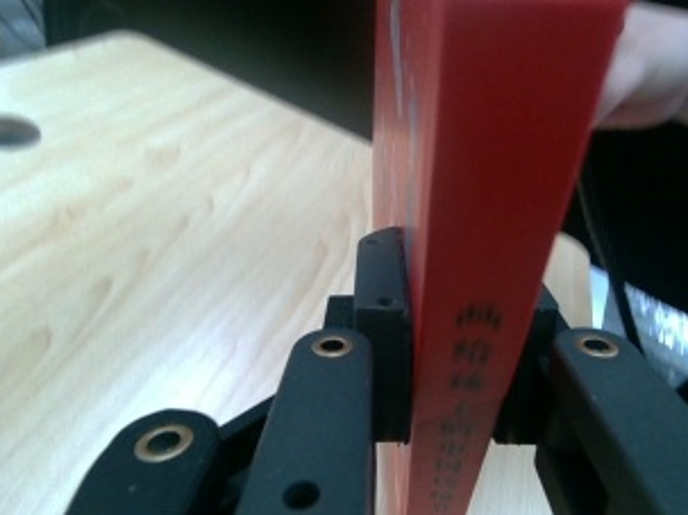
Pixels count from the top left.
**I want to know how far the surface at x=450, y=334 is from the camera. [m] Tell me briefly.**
The surface at x=450, y=334 lies at roughly 0.069 meters from the camera.

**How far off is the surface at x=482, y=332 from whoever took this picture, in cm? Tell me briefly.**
Relative to the camera, the surface at x=482, y=332 sits at a depth of 6.9 centimeters.

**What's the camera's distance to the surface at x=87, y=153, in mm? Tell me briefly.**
In this image, the depth of the surface at x=87, y=153 is roughly 423 millimeters.

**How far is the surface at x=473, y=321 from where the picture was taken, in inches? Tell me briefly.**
The surface at x=473, y=321 appears at a camera distance of 2.7 inches.

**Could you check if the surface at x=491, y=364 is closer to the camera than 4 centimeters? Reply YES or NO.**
NO.

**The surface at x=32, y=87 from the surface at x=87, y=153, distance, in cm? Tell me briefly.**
Going straight from the surface at x=32, y=87 to the surface at x=87, y=153 covers 10.9 centimeters.

